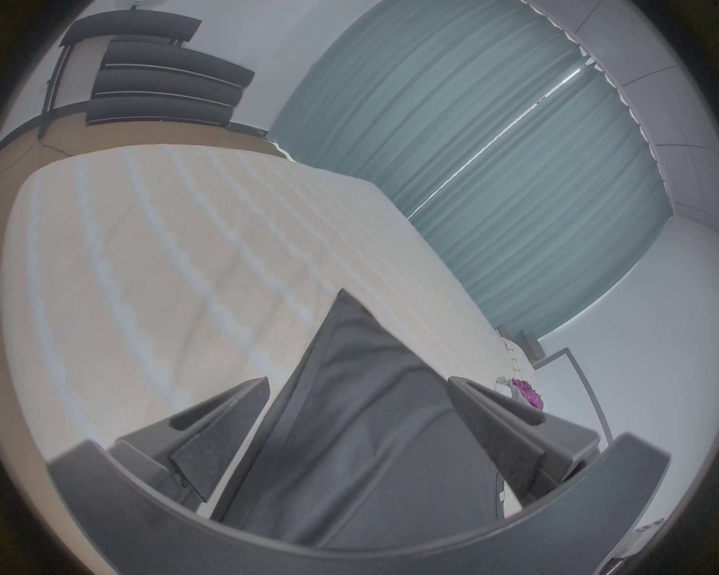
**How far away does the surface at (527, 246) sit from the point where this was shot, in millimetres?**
The depth is 1240 mm.

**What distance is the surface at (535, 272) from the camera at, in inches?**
Roughly 50.9 in.

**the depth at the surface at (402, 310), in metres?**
0.413 m from the camera.

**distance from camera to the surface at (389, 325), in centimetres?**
Approximately 34.8 cm.

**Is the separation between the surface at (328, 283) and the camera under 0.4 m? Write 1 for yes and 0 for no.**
1

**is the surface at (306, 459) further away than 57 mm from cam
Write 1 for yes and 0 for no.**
1

